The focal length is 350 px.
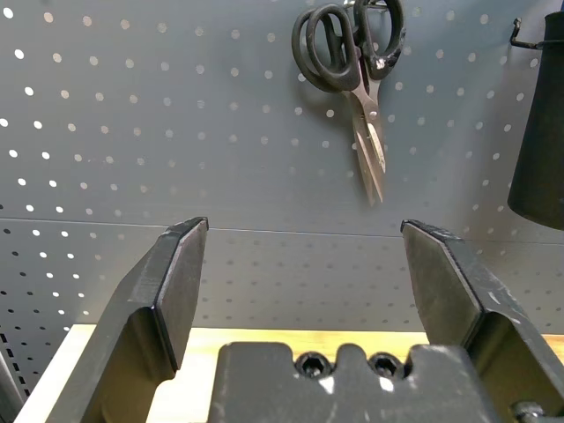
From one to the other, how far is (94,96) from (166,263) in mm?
200

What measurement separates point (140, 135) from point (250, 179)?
0.286 feet

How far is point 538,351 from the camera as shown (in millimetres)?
67

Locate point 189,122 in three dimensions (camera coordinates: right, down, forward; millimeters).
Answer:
(-66, -66, 252)

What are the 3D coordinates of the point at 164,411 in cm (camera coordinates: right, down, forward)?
(-9.7, 16.7, 28.9)

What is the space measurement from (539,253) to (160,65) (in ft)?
1.21

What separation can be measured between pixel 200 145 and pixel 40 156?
0.12 m

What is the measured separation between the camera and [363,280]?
1.085 ft

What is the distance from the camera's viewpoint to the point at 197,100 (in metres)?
0.24

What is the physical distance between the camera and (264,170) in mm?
273

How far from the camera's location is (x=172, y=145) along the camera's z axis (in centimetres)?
26.0

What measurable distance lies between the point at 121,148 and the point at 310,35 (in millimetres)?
157

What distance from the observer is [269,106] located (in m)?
0.25

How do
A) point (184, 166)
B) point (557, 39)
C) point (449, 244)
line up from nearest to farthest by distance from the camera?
point (449, 244)
point (557, 39)
point (184, 166)

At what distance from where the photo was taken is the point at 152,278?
0.09m

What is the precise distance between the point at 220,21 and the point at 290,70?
0.179 feet

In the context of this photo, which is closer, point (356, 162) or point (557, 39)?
point (557, 39)

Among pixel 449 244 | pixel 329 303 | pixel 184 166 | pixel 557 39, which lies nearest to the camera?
pixel 449 244

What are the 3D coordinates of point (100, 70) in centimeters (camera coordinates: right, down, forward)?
(-12.1, -9.5, 23.3)

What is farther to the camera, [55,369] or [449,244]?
[55,369]

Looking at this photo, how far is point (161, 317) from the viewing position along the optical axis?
3.20 inches

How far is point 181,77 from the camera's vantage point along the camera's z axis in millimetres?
238

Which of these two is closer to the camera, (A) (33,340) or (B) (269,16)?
(B) (269,16)
